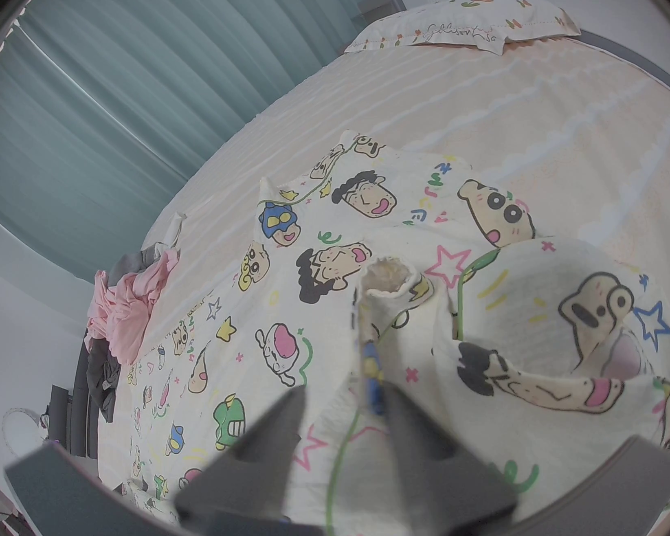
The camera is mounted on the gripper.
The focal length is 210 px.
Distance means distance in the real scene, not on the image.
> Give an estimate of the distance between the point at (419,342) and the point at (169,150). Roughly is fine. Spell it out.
one hundred sixty-eight centimetres
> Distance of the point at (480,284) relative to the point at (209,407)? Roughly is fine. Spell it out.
twenty-three centimetres
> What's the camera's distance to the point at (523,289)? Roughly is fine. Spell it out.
seven centimetres
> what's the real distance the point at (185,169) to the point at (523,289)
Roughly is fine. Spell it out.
one hundred seventy-one centimetres
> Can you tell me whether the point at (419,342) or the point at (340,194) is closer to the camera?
the point at (419,342)
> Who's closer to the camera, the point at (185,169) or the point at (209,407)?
the point at (209,407)
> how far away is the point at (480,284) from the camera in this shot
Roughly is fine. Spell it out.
nine centimetres
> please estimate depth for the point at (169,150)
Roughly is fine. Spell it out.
one hundred six centimetres
